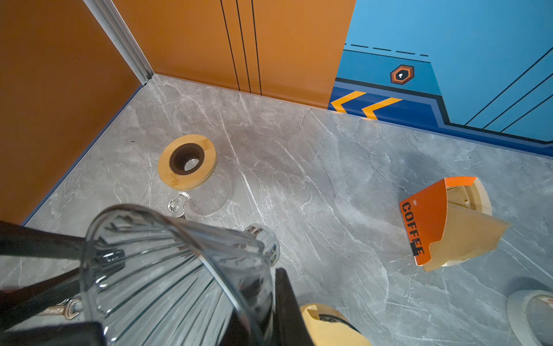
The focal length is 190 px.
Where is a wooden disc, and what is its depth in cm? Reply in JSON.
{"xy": [191, 147], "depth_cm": 34.4}
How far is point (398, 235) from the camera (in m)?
0.375
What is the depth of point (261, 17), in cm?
42.2
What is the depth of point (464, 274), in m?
0.341
